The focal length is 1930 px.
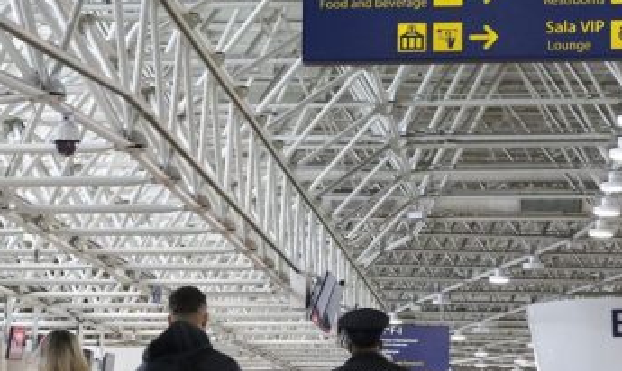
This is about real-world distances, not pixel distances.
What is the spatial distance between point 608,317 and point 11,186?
26301mm

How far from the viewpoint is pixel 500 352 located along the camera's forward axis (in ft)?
246

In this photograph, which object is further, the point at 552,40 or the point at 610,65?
the point at 610,65

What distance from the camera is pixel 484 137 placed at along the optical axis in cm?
2910

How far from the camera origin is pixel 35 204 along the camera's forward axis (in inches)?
930

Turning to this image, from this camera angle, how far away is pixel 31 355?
3610cm

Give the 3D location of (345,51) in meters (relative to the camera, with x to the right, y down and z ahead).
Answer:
(0.22, -0.88, 12.70)

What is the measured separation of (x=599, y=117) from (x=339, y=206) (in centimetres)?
603

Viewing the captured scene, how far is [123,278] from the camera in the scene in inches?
1255

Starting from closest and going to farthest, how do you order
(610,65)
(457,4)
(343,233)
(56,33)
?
(457,4) < (56,33) < (610,65) < (343,233)

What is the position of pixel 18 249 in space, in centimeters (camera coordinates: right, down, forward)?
(-452, 99, 2965)

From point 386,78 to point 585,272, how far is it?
76.9 ft

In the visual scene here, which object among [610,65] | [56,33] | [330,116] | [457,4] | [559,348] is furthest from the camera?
[559,348]

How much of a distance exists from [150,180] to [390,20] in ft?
25.6

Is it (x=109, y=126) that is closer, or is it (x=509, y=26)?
(x=509, y=26)

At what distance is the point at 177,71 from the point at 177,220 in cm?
1339

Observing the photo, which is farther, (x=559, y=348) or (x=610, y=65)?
(x=559, y=348)

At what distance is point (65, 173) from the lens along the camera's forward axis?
25.2 meters

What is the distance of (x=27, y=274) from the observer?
108 feet

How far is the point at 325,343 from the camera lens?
4865cm

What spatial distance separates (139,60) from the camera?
16171 millimetres

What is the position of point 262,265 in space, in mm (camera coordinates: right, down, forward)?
(-683, 1127, 27048)

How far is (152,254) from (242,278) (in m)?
5.85
